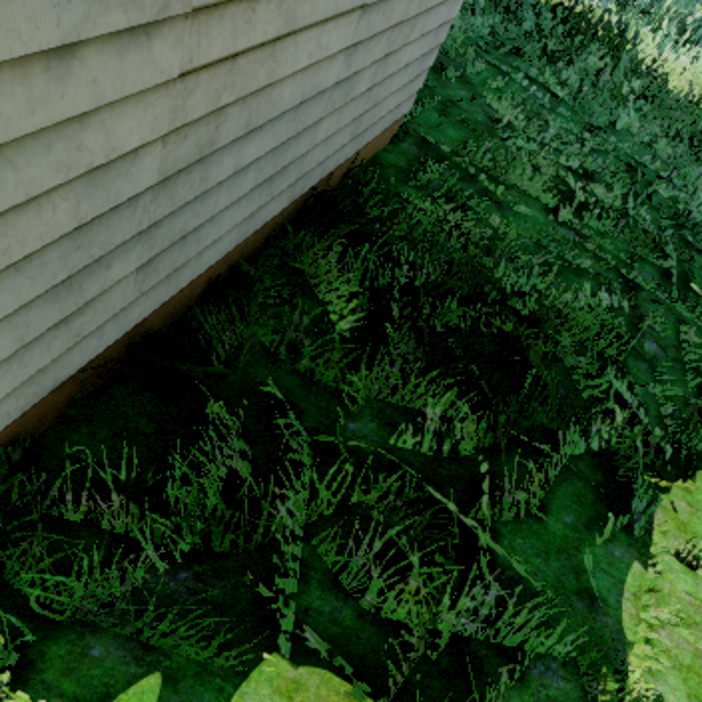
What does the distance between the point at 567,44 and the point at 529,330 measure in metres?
10.1

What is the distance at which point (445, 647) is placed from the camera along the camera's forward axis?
3505mm

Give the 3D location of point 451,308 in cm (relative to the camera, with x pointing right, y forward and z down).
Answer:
(86, 563, -34)

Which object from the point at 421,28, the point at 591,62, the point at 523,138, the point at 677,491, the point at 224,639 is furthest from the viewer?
the point at 591,62

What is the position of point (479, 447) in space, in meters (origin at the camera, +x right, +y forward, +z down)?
(0.95, 4.73, 0.74)

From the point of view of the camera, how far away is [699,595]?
463 cm

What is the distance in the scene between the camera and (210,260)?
167 inches

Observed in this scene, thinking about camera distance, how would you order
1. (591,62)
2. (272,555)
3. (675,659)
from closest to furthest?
(272,555)
(675,659)
(591,62)

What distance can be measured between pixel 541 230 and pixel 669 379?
2256 mm

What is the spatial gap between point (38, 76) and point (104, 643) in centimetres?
234

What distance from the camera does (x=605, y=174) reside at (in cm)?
983

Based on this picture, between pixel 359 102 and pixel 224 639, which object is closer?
pixel 224 639

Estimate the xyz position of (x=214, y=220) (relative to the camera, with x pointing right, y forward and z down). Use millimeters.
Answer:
(-833, 3939, -768)

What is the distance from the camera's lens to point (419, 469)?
4.36 metres

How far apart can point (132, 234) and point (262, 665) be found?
86.2 inches

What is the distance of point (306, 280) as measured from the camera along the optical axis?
5270 mm

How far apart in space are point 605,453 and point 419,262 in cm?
228

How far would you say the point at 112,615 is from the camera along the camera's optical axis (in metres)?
2.82

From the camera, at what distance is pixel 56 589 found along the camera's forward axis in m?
2.81

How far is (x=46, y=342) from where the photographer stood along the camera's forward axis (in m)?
2.88

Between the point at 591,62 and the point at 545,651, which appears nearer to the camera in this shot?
the point at 545,651

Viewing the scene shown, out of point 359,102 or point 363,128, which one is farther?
point 363,128

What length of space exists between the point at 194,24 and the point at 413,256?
373 centimetres
